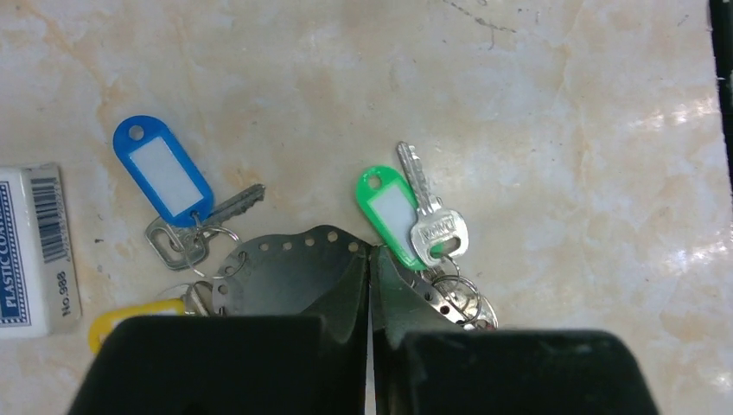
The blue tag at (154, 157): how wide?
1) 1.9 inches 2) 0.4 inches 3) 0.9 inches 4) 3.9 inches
3
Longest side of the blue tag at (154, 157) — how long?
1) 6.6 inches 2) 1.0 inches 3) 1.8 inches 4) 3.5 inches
3
